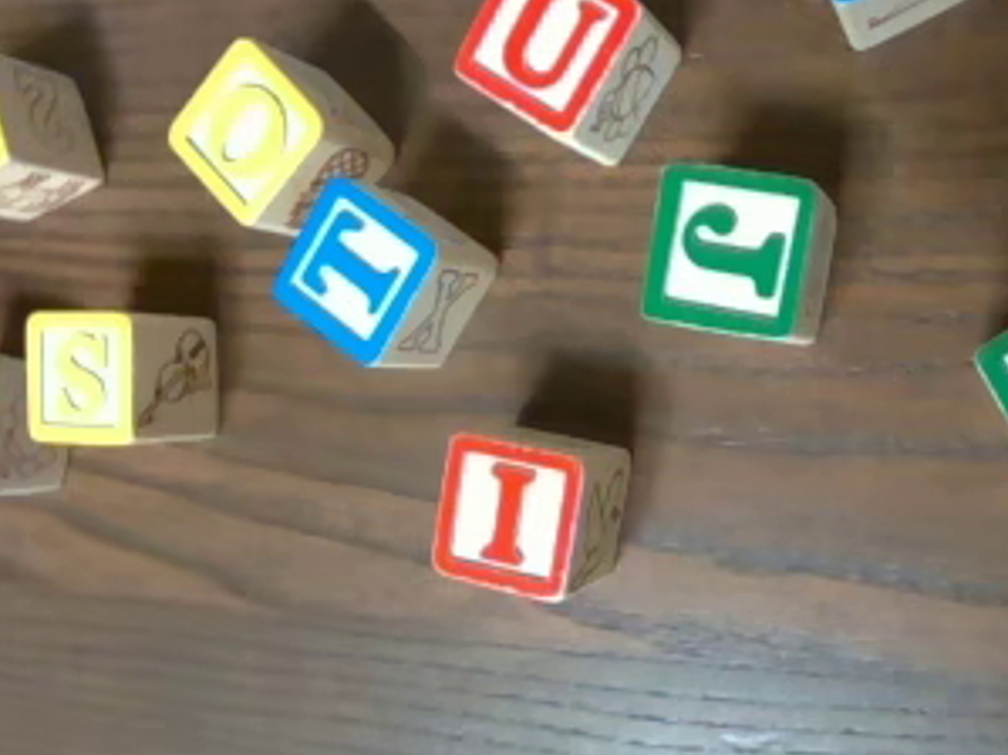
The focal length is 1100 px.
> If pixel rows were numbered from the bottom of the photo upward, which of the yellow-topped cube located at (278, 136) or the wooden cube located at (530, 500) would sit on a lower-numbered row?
The wooden cube.
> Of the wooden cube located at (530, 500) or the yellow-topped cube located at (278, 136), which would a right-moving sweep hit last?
The wooden cube.
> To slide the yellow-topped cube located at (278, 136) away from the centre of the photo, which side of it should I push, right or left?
Right.
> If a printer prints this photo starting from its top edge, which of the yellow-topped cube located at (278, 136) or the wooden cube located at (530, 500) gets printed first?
The yellow-topped cube.
